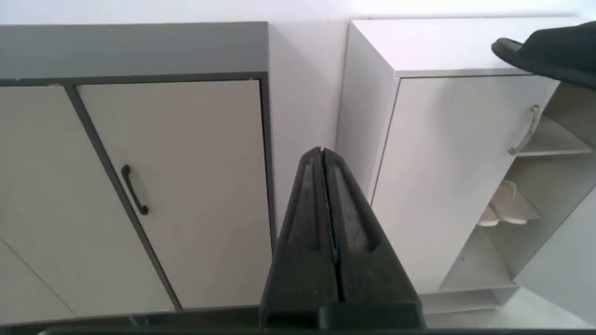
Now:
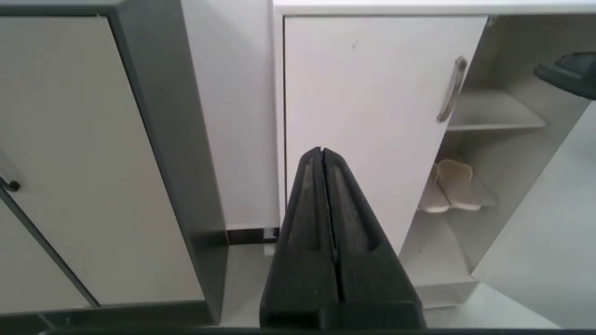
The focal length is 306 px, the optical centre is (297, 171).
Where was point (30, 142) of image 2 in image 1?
[168, 175]
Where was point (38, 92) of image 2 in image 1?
[187, 136]
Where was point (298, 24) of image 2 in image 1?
[410, 83]
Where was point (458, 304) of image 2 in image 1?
[497, 307]
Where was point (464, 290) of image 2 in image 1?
[504, 294]
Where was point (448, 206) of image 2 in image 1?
[498, 220]
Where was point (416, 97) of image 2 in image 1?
[493, 136]
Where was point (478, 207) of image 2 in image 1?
[524, 220]
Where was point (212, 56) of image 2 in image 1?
[288, 87]
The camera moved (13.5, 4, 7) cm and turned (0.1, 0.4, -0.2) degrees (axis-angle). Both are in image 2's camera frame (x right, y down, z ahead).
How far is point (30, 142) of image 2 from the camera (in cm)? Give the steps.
Match in image 1: (168, 175)
Lens distortion: small
Corrected for the turn = (168, 175) rotated by (-0.1, -0.4, 0.2) degrees = (165, 175)
Shift in x = 165 - 30 = 135 px
Pixels from centre = 165 - 297 = -132 px
Depth = (focal length * move right - pixels from centre * move ahead) / shift = (306 * 13.5 - (-132) * 7) / 135 = (4131 - (-924)) / 135 = 5055 / 135 = 37.4 cm
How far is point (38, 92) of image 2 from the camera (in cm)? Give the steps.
Match in image 1: (187, 136)
Lens distortion: small
Corrected for the turn = (187, 136) rotated by (-0.1, -0.4, 0.2) degrees = (185, 136)
Shift in x = 185 - 38 = 147 px
Pixels from centre = 185 - 297 = -112 px
Depth = (focal length * move right - pixels from centre * move ahead) / shift = (306 * 13.5 - (-112) * 7) / 147 = (4131 - (-784)) / 147 = 4915 / 147 = 33.4 cm
